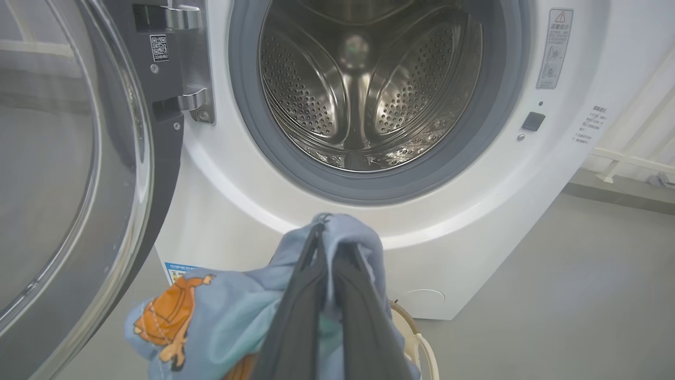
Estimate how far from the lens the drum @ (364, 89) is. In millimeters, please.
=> 570
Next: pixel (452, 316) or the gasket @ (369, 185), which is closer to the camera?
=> gasket @ (369, 185)
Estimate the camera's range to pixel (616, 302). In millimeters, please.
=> 677
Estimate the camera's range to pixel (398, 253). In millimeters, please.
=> 412
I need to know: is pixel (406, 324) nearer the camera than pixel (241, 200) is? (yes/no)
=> no
